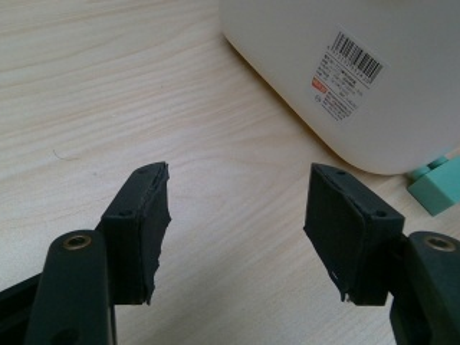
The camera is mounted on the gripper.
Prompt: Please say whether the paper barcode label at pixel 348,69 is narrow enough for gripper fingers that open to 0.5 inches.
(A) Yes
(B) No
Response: B

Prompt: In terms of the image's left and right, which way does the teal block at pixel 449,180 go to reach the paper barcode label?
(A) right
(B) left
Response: B

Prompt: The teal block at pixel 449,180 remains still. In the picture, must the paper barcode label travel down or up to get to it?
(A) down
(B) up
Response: A

